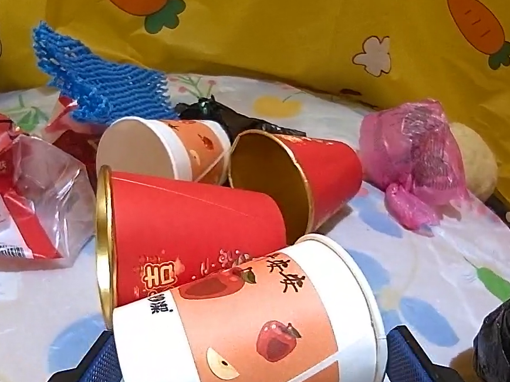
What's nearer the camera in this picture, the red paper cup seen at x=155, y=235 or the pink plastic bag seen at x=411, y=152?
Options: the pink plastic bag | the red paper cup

the red paper cup

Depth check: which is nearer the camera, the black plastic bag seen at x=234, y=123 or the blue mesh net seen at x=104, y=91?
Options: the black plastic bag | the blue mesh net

the blue mesh net

